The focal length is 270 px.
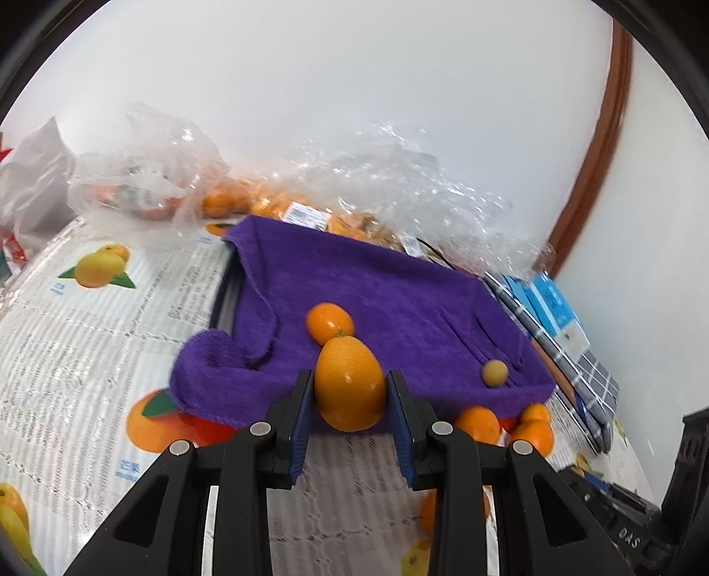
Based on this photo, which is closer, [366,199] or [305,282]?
[305,282]

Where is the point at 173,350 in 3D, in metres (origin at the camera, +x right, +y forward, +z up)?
(-0.118, 0.153, -0.029)

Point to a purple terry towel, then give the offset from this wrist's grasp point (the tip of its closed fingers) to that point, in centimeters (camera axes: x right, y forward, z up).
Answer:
[389,288], offset (4.8, 18.8, 5.7)

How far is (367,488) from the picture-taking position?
133 millimetres

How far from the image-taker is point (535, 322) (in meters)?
0.308

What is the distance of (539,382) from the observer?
24.4 cm

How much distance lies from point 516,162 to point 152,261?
66.2cm

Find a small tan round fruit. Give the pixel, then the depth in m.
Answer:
(495,373), 0.228 m

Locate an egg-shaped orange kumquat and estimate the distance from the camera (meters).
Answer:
(349,383), 0.104 meters

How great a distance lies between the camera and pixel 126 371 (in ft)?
0.411

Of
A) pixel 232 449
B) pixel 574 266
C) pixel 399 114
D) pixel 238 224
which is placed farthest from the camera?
pixel 574 266

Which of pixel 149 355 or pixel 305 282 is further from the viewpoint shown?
pixel 305 282

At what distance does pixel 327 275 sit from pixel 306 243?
42 millimetres

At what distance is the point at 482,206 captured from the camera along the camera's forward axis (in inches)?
18.03

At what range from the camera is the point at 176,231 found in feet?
0.819

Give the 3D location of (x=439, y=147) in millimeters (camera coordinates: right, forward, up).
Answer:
(164, 416, 292)

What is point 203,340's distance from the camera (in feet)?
0.414

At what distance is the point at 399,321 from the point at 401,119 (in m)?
0.350

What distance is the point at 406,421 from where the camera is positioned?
0.270 feet

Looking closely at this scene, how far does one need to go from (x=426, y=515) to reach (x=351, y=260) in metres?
0.265
